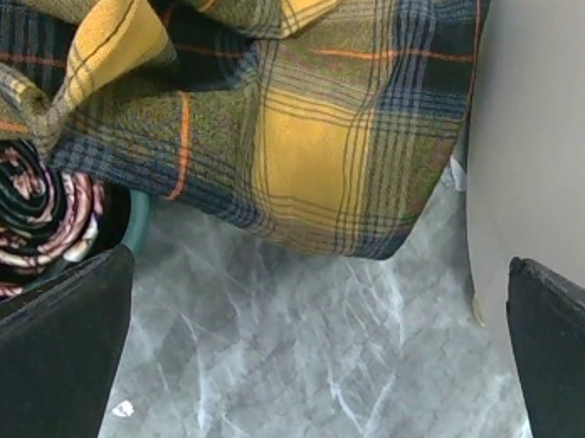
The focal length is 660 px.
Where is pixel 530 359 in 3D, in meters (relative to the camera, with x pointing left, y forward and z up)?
(-0.048, 0.129, -0.028)

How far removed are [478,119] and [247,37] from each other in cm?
9.8

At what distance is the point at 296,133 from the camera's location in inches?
9.85

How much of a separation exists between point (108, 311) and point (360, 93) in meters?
0.15

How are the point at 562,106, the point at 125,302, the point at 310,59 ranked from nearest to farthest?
1. the point at 125,302
2. the point at 562,106
3. the point at 310,59

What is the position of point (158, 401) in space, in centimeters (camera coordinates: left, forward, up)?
(5.3, 27.3, -7.4)

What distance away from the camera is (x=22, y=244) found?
22.5 cm

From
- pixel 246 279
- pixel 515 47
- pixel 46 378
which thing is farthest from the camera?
pixel 246 279

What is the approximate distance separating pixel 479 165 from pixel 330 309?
90mm

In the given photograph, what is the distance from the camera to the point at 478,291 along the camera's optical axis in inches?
10.18

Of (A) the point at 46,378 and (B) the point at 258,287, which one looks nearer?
(A) the point at 46,378

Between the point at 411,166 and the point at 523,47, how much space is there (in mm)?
66

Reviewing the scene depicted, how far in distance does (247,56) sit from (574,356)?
165 mm

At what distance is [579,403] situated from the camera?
10.2cm

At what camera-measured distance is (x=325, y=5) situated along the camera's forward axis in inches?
9.68

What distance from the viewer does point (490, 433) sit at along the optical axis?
29.3cm

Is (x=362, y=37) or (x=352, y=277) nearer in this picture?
(x=362, y=37)

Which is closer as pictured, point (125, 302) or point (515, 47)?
point (125, 302)

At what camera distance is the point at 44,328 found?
0.11 metres

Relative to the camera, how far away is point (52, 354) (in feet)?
0.37

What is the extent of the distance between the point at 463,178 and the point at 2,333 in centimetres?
23.7

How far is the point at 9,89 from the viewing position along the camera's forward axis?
164mm

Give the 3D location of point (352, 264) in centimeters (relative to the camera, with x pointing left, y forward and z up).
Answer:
(-2.7, 29.2, -2.0)
